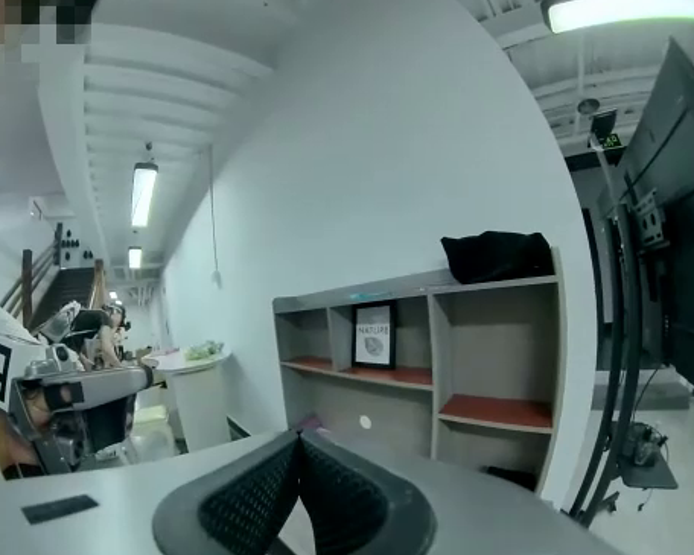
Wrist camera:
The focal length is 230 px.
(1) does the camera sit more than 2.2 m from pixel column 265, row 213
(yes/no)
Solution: No
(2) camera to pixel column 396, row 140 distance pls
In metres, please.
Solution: 0.692 m
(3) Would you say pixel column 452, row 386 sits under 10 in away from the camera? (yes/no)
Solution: No
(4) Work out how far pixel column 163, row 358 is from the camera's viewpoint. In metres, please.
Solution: 1.139 m
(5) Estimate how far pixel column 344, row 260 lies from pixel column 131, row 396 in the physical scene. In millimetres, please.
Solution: 730 mm
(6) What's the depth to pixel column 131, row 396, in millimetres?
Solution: 132 mm
